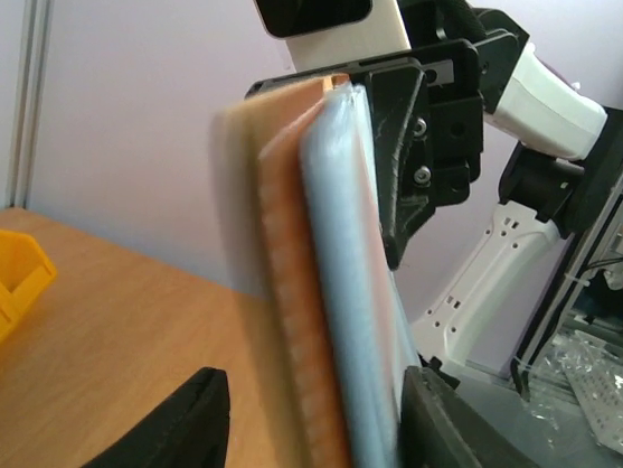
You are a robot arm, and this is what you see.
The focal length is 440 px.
Question: Is the spot at (326, 385) or is the spot at (147, 120) the farther one from the camera? Answer in JSON.
Answer: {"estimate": "spot at (147, 120)"}

Question: Could you estimate how far the spot at (445, 240) is from the camera in mm? Answer in JSON.
Answer: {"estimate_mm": 760}

Question: Figure out whether the spot at (442, 63) or the spot at (615, 264) is nearer the camera. Answer in JSON.
Answer: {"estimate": "spot at (442, 63)"}

Question: For this image, determine the depth of the spot at (399, 141). I need it in mm. Answer in JSON.
Answer: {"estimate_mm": 147}

Question: the camera and the spot at (256, 26) less than 2000 mm apart? Answer in JSON.
Answer: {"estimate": true}

Question: Roughly how far is the spot at (615, 264) from the spot at (147, 120) in the actual scene in mm? Answer in JSON.
Answer: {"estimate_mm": 818}

